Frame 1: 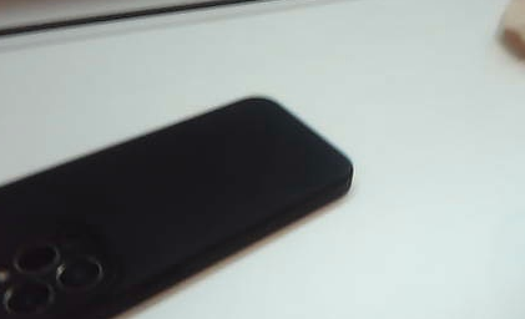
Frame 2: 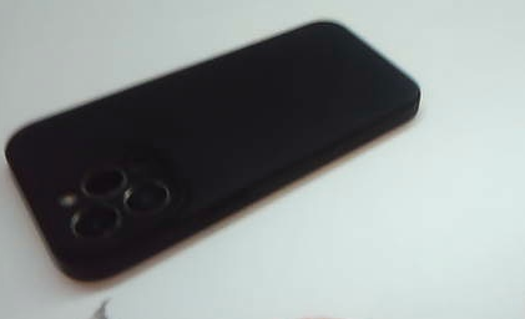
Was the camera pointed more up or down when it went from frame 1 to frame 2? down
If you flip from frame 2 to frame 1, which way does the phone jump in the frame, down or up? down
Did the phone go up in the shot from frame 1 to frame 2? yes
